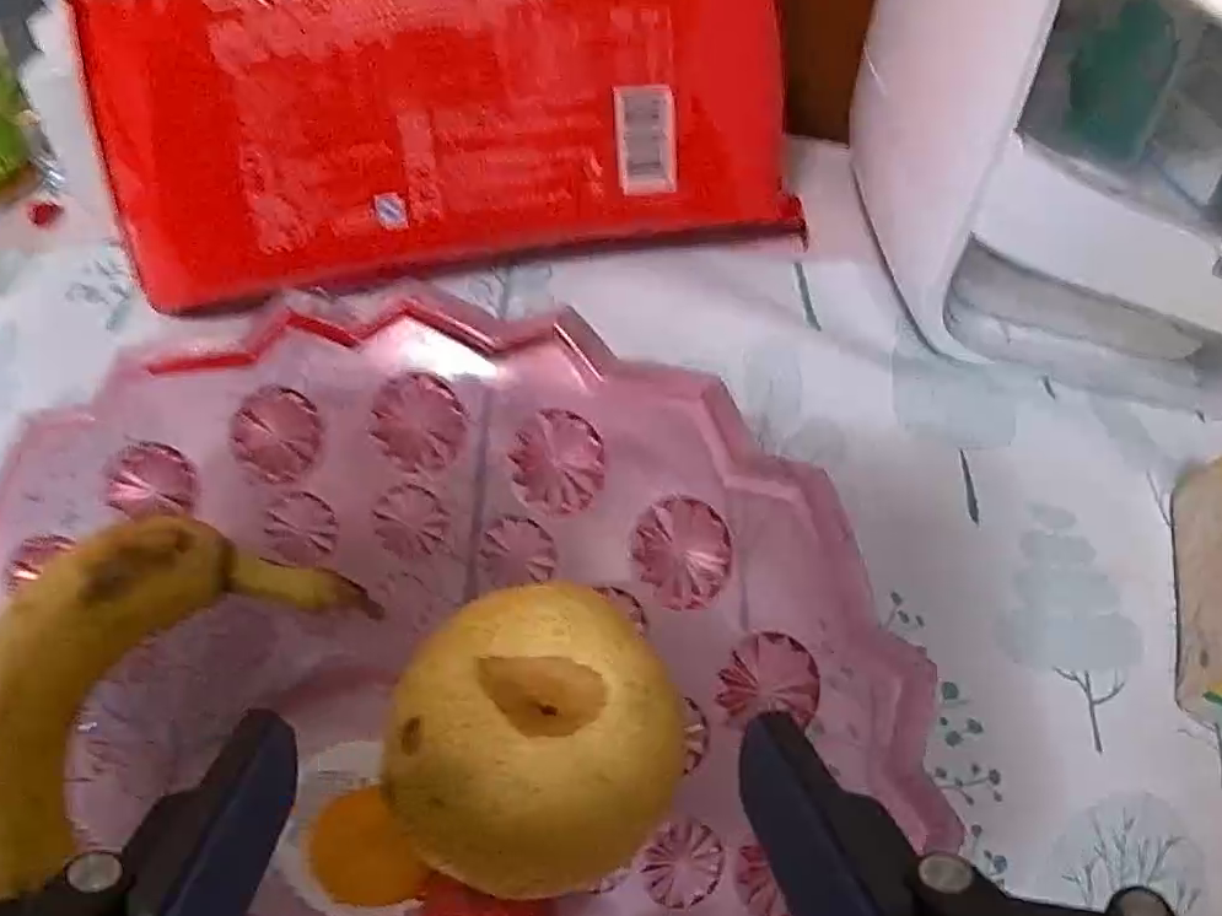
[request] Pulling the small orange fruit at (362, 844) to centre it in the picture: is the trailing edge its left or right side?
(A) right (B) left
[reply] (B) left
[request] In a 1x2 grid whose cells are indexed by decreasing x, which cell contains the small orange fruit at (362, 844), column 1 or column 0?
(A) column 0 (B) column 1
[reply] (B) column 1
